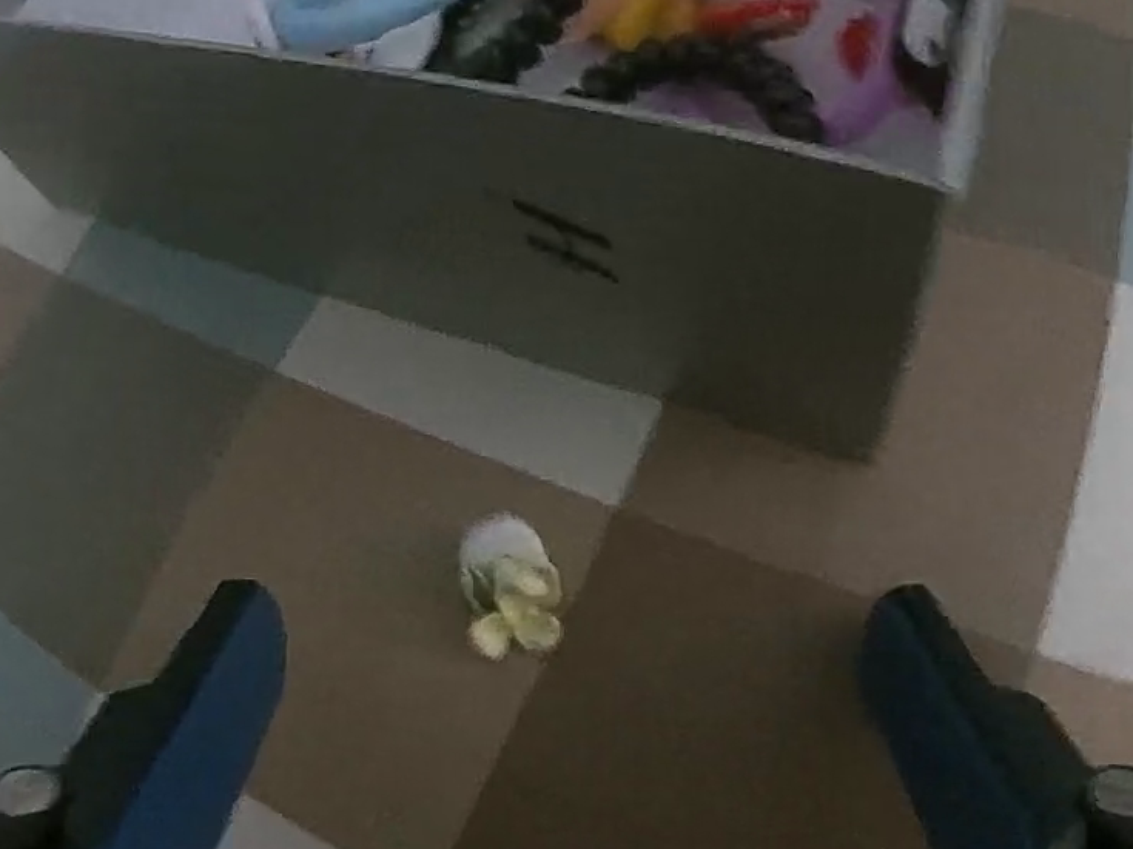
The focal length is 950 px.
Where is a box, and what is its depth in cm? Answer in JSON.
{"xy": [401, 184], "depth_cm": 11.6}
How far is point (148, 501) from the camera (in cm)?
15.0
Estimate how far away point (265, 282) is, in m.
0.167
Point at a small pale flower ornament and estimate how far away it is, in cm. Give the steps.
Position in the image: (512, 587)
Endpoints: (499, 513), (523, 654)
Size in pixels = √((523 - 499)² + (654 - 513)²) = 143 px
Real size ≈ 2.0 cm
Distance = focal length · real size / size in pixels = 950 · 2.0 / 143 = 13.3 cm
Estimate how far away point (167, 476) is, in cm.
15.1
